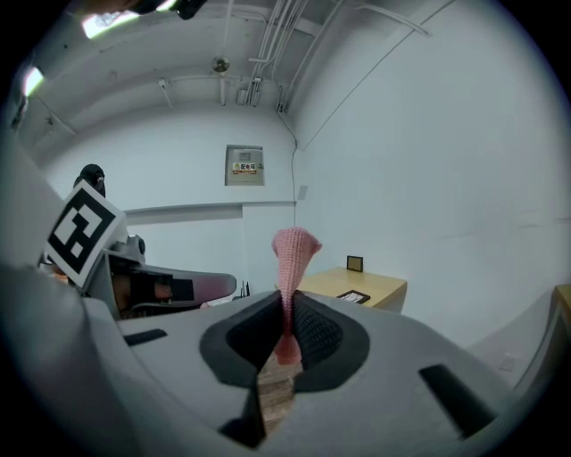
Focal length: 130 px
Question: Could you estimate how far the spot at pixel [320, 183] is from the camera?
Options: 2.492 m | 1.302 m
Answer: 1.302 m

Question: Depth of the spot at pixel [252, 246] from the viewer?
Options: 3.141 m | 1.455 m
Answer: 1.455 m

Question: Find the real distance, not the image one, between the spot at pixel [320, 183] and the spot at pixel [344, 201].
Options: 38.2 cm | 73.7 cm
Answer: 38.2 cm

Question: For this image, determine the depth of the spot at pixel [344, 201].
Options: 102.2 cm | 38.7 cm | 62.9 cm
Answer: 102.2 cm

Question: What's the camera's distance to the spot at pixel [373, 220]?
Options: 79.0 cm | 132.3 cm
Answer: 79.0 cm

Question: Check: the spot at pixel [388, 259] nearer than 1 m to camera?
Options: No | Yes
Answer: Yes

